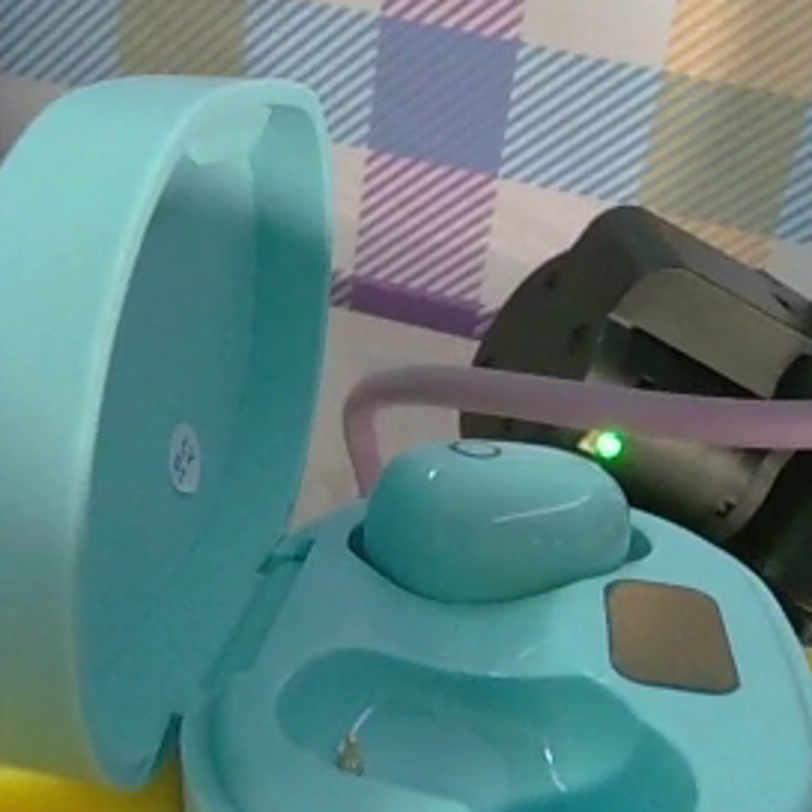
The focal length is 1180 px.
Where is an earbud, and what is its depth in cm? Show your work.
Position in the image: (473, 520)
Opposite edges: (365, 522), (628, 522)
Span in the image = 628 - 365 = 263 px
True span ≈ 2.0 cm
Distance from the camera = focal length × true span / span in the image = 1180 × 2.0 / 263 = 9.0 cm
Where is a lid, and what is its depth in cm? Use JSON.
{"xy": [34, 589], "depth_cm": 5.1}
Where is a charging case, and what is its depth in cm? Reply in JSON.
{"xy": [565, 795], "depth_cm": 6.7}
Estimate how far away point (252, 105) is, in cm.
7.5
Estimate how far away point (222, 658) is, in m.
0.072
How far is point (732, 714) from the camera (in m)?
0.068
